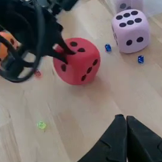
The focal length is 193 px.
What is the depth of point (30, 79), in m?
0.518
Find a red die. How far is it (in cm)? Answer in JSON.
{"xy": [78, 61], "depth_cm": 39.6}
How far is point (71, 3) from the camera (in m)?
0.294
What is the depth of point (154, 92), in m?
0.434
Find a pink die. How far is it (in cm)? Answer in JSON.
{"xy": [130, 29], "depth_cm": 44.4}
